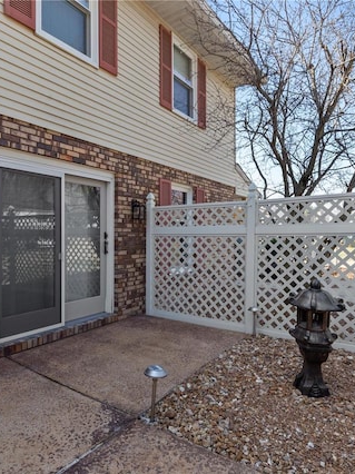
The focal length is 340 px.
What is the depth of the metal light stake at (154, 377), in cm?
233.4
